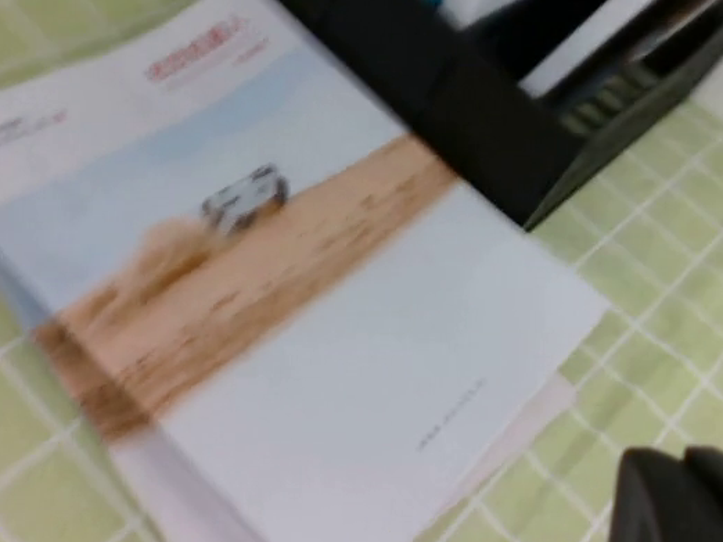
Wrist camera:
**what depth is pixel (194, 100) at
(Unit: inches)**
17.5 inches

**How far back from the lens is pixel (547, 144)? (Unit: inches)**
16.4 inches

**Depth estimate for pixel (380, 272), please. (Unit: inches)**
16.2 inches

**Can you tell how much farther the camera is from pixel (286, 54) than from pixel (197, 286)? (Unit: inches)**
3.8 inches

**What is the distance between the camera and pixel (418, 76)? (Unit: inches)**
17.7 inches

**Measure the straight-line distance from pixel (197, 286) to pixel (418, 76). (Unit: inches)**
6.6 inches

